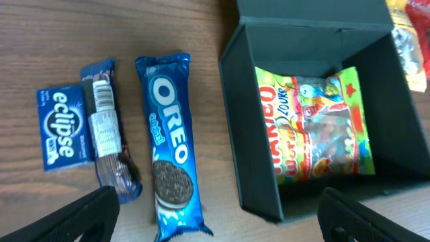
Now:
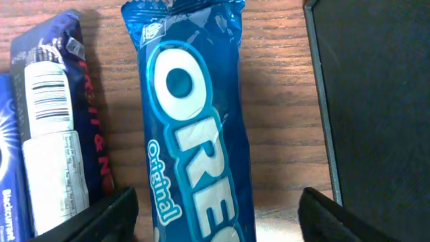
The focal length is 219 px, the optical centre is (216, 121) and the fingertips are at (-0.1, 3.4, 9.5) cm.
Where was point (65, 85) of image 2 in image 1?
[111, 90]
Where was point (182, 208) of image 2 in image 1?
[165, 138]
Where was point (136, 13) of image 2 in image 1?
[142, 62]
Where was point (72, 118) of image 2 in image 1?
[114, 104]
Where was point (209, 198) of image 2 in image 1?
[175, 134]
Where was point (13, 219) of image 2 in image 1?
[85, 148]
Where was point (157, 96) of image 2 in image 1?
[154, 96]
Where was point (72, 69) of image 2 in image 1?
[112, 84]
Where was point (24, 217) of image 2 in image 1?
[89, 148]
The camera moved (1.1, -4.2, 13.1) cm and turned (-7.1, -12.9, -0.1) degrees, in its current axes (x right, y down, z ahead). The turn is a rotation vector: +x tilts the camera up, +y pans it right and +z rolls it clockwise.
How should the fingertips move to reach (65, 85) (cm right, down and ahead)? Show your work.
In image 1: (111, 90)
Lens distortion: small
Without the rotation = (111, 90) rotated by (7.1, 12.9, 0.1) degrees = (165, 65)
Shift in x = 165 - 65 = 100 px
Pixels from centre = 165 - 216 = -51 px
Depth = (focal length · move right - pixels from centre · move ahead) / shift = (219 · 1.1 - (-51) · 13.1) / 100 = (240.9 - (-668.1)) / 100 = 909 / 100 = 9.1 cm
Right of the camera = (x - centre x) · depth / focal length = (65 - 216) · 9.1 / 219 = -6.3 cm
Down from the camera = (y - centre y) · depth / focal length = (85 - 121) · 9.1 / 219 = -1.5 cm
From the fingertips = (right, down, depth) - fingertips = (-6.3, -1.5, 9.1) - (-0.1, 3.4, 9.5) = (-6.2, -4.9, -0.4) cm
Between the fingers? no
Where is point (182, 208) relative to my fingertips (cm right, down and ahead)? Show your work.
In image 1: (165, 138)
Lens distortion: small
Without the rotation = (165, 138) rotated by (7.1, 12.9, 0.1) degrees = (215, 111)
Shift in y = 111 - 208 = -97 px
Pixels from centre = 111 - 121 = -10 px
Depth = (focal length · move down - pixels from centre · move ahead) / shift = (219 · (-4.2) - (-10) · 13.1) / (-97) = (-919.8 - (-131)) / (-97) = -788.8 / (-97) = 8.1 cm
Right of the camera = (x - centre x) · depth / focal length = (182 - 216) · 8.1 / 219 = -1.3 cm
Down from the camera = (y - centre y) · depth / focal length = (208 - 121) · 8.1 / 219 = 3.2 cm
From the fingertips = (right, down, depth) - fingertips = (-1.3, 3.2, 8.1) - (-0.1, 3.4, 9.5) = (-1.2, -0.2, -1.4) cm
Between the fingers? yes
